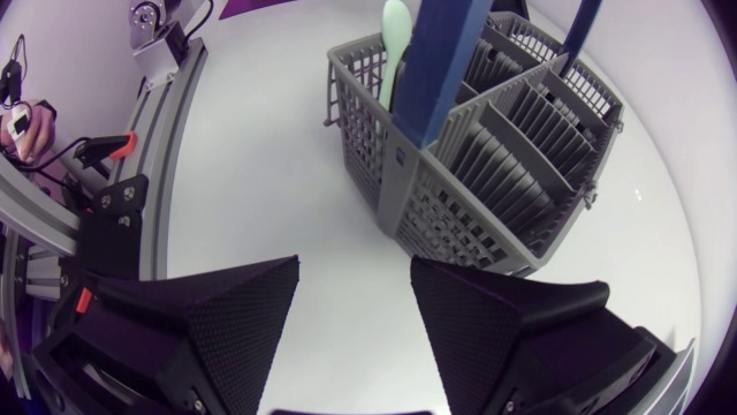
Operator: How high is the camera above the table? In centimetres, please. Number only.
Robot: 20
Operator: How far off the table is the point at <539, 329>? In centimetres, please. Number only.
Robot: 15
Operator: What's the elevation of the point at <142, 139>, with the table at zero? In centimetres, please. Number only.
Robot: 4
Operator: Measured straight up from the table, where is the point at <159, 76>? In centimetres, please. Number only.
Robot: 5
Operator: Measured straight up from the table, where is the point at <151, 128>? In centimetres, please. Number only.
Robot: 4
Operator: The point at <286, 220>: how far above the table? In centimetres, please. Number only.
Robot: 0
